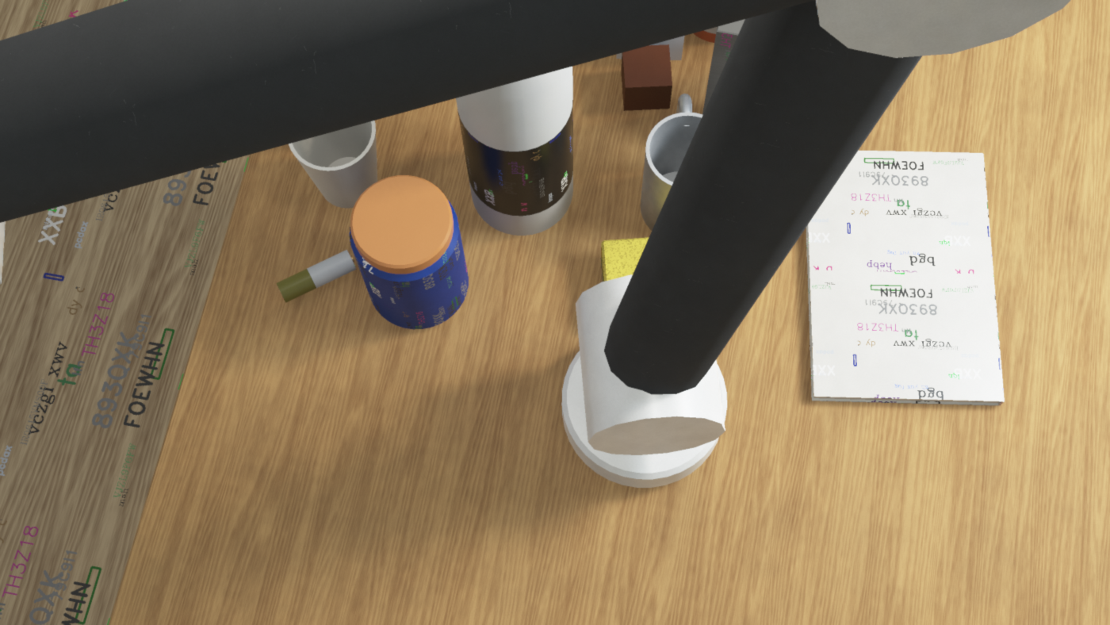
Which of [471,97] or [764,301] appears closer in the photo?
[471,97]

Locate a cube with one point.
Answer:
[646,78]

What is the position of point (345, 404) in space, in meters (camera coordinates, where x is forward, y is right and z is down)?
(1.153, -0.171, 0.075)

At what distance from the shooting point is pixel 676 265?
0.809m

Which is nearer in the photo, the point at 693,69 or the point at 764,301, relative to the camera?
the point at 764,301

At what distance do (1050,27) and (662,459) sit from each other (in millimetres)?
544

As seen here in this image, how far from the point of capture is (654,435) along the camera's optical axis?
1.020 m

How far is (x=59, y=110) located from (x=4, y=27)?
158.8 centimetres

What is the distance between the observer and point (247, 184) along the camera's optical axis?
1225mm

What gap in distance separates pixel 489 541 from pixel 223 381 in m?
0.257

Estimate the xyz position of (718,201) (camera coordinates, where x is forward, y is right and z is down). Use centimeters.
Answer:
(72.3, 8.4, -5.6)

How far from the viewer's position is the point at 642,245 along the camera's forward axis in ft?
3.816

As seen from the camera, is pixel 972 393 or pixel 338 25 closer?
pixel 338 25

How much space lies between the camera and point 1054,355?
1159mm

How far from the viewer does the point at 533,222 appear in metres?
1.182

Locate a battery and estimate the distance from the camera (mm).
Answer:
(316, 276), 1175 mm

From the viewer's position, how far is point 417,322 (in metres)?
1.154

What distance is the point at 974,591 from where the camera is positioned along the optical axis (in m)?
1.092

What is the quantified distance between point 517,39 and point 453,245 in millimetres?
547
